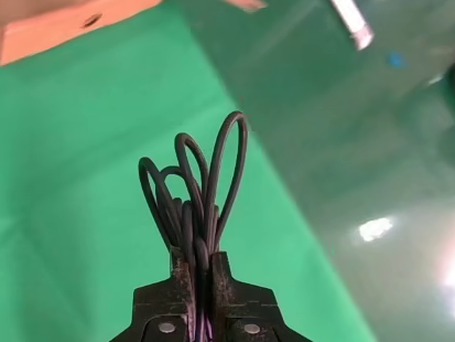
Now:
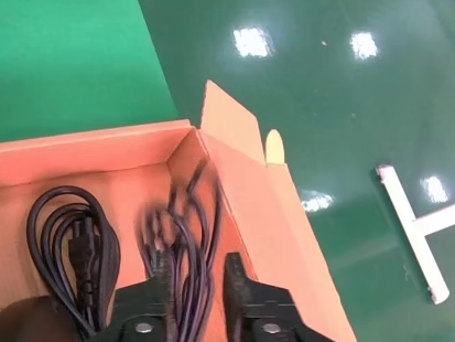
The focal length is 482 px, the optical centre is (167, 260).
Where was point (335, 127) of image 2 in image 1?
out of view
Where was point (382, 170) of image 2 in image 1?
out of view
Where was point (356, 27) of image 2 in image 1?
out of view
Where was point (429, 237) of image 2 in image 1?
out of view
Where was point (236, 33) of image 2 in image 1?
out of view
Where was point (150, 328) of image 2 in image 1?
on the gripper
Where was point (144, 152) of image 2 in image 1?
out of view
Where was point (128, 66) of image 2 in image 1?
out of view
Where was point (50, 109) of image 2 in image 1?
out of view
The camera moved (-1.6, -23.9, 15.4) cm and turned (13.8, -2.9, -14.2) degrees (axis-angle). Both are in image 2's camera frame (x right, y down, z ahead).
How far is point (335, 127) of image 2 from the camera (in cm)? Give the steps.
Same point in image 1: out of view, so can't triangulate
Depth by eye ≈ 122.7 cm
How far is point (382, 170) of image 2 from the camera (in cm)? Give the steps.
Same point in image 1: out of view, so can't triangulate
Depth by eye ≈ 124.2 cm
